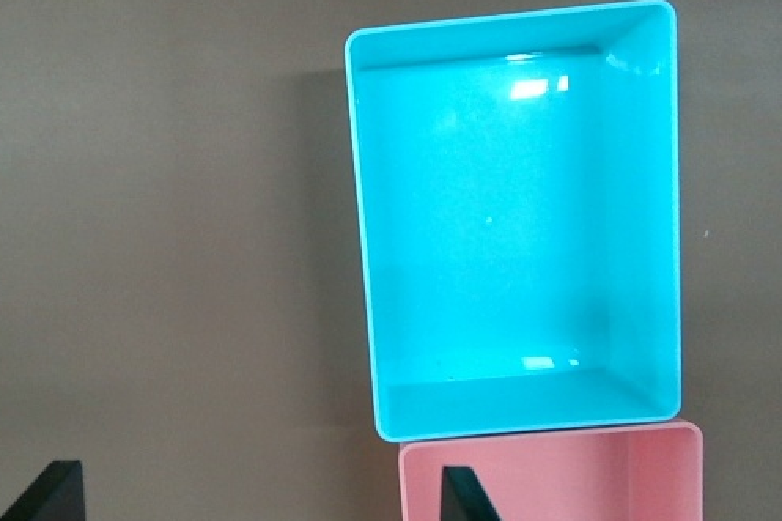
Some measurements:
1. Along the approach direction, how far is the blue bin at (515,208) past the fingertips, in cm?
Close to 39.4 centimetres.
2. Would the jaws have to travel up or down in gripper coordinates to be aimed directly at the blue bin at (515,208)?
It's up.
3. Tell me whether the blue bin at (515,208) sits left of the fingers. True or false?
False.
